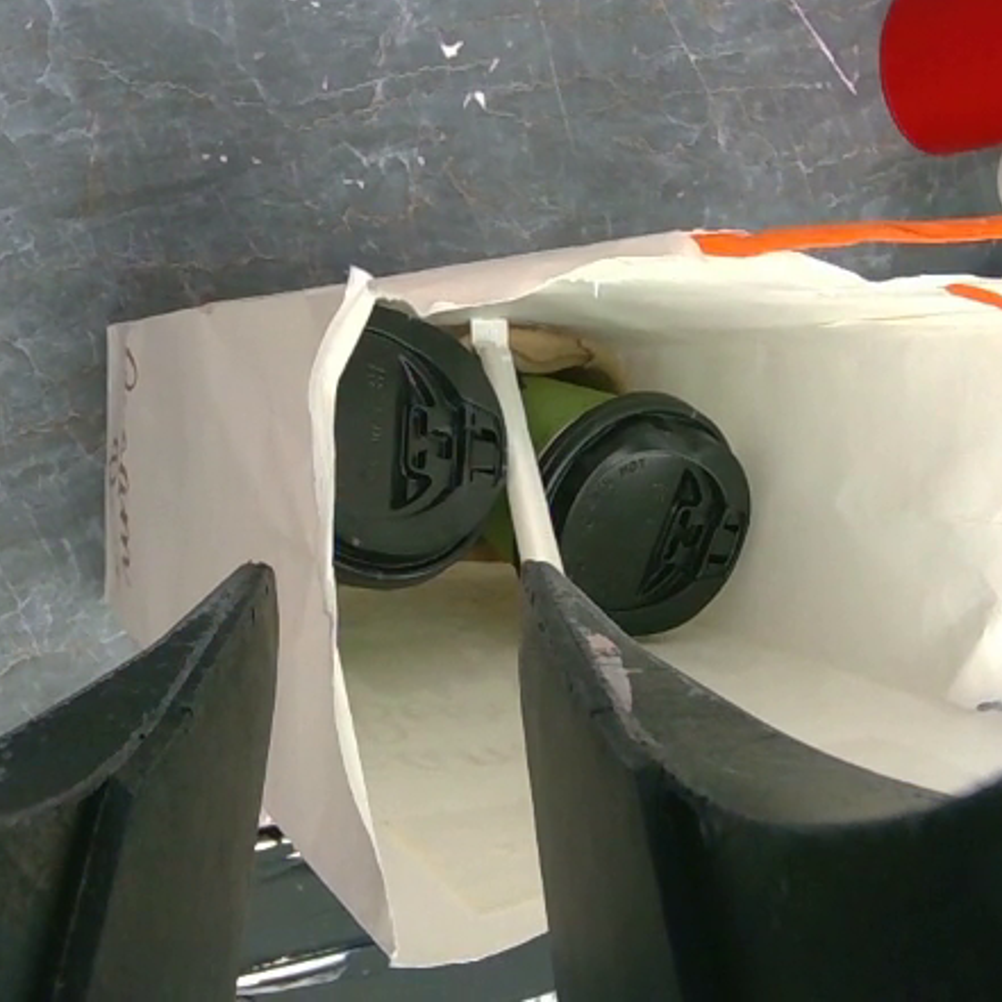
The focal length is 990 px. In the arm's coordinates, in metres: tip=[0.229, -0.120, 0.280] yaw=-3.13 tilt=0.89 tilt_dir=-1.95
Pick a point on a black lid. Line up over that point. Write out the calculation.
Black lid: pixel (648, 489)
Spot straight below the gripper: (283, 534)
Error right in the image ~ 0.154 m
Error up in the image ~ -0.007 m, ignoring height (the point only appears above the landing spot because of the viewpoint)
Image right, in the arm's axes = (cos(yaw), sin(yaw)) = (cos(-3.13), sin(-3.13)) = (-1.000, -0.012)
Image up, in the arm's axes = (-sin(yaw), cos(yaw)) = (0.012, -1.000)
Move = error right * image right + error up * image up = 0.154 * (-1.000, -0.012) + (-0.007) * (0.012, -1.000) = (-0.154, 0.005) m
New position = tip + move = (0.229, -0.120) + (-0.154, 0.005) = (0.075, -0.115) m
Length of the move = sqrt((-0.154)**2 + 0.005**2) = 0.154 m
Lined up to begin with (within 0.02 m)? 0.154 >= 0.02, so no
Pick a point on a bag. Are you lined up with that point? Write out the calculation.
Bag: pixel (948, 435)
Spot straight below the gripper: (283, 534)
Error right in the image ~ 0.203 m
Error up in the image ~ 0.014 m
Image right, in the arm's axes = (cos(yaw), sin(yaw)) = (cos(-3.13), sin(-3.13)) = (-1.000, -0.012)
Image up, in the arm's axes = (-sin(yaw), cos(yaw)) = (0.012, -1.000)
Move = error right * image right + error up * image up = 0.203 * (-1.000, -0.012) + 0.014 * (0.012, -1.000) = (-0.203, -0.016) m
New position = tip + move = (0.229, -0.120) + (-0.203, -0.016) = (0.026, -0.136) m
Length of the move = sqrt((-0.203)**2 + (-0.016)**2) = 0.204 m
Lined up (within 0.02 m)? 0.204 >= 0.02, so no
